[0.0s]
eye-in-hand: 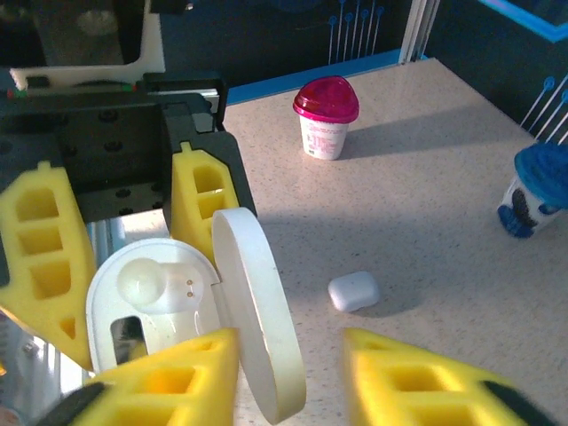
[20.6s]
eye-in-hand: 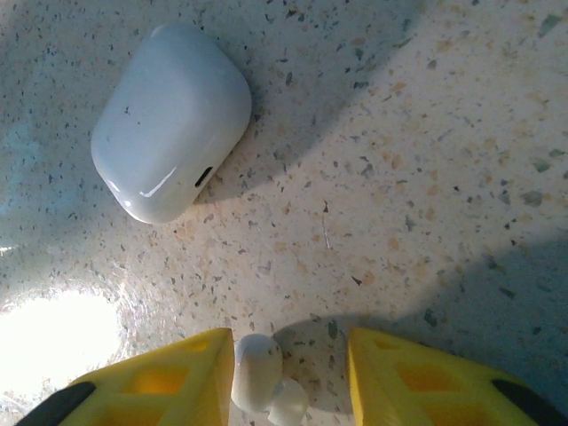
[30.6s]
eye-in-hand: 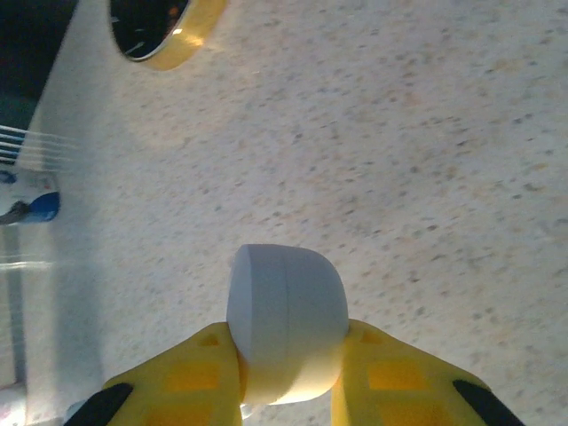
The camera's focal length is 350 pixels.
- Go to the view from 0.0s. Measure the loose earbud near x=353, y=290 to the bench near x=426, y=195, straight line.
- Roughly 21.6cm
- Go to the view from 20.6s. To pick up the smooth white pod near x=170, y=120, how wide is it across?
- Roughly 5.7cm
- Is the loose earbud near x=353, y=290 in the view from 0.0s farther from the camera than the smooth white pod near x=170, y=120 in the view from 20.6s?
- Yes
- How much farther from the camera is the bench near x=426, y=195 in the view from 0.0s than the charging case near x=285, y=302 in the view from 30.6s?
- 45.6cm
